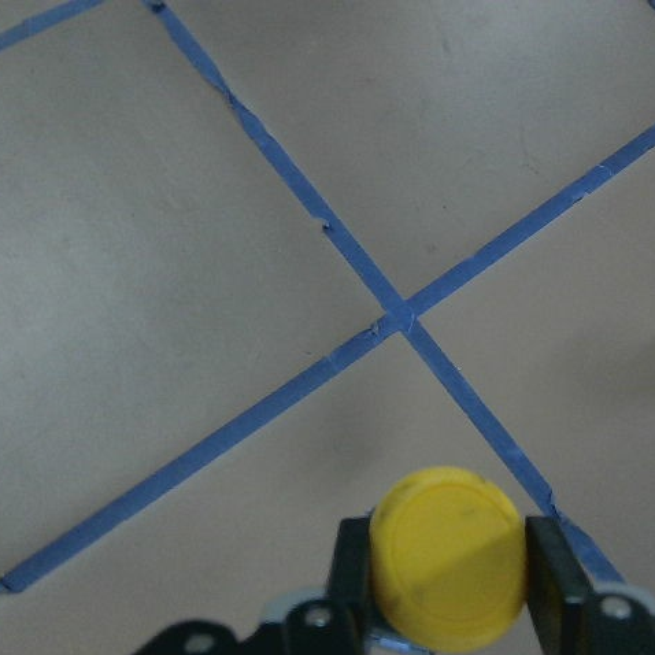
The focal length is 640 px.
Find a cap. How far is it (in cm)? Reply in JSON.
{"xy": [450, 569], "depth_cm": 14.2}
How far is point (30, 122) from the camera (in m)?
0.313
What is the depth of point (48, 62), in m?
0.324
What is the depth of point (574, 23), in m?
0.360
